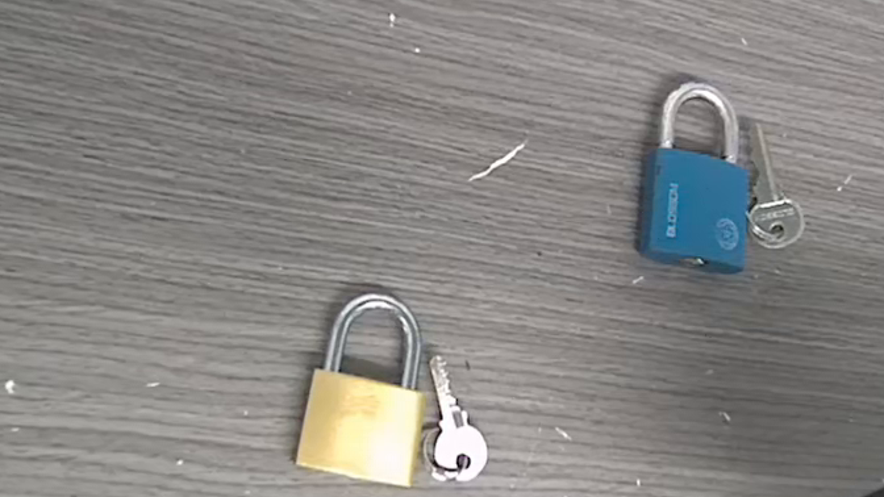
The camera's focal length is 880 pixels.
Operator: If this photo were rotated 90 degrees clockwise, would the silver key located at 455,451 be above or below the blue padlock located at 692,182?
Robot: above
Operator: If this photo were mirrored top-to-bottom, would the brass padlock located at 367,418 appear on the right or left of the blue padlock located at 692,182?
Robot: left
